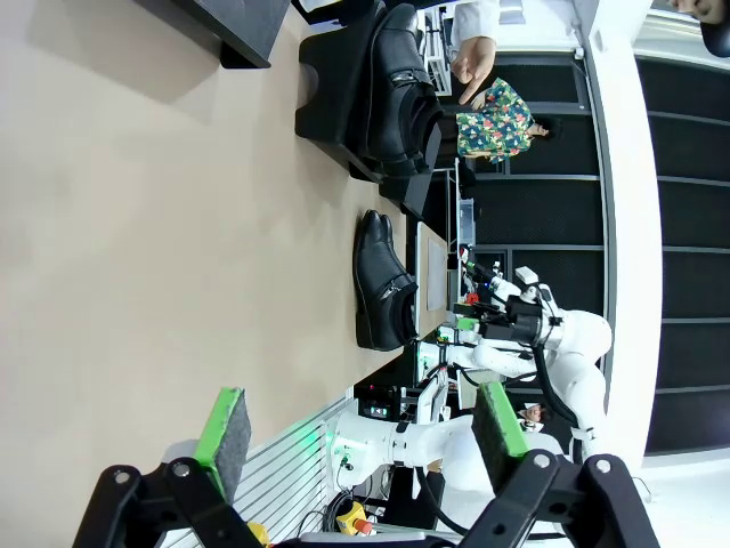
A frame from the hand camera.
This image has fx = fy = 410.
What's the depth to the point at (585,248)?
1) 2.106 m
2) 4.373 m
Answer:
2
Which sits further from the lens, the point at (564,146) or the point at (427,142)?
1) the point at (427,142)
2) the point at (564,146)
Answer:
2
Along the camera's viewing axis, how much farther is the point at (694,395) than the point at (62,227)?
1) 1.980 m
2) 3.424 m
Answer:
2
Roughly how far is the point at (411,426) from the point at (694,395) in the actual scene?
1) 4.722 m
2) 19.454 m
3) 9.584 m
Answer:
1
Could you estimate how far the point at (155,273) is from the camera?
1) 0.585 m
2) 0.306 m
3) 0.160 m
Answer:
2
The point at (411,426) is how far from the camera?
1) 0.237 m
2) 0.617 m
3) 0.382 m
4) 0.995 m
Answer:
4
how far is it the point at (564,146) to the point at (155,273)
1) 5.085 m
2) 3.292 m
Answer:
1
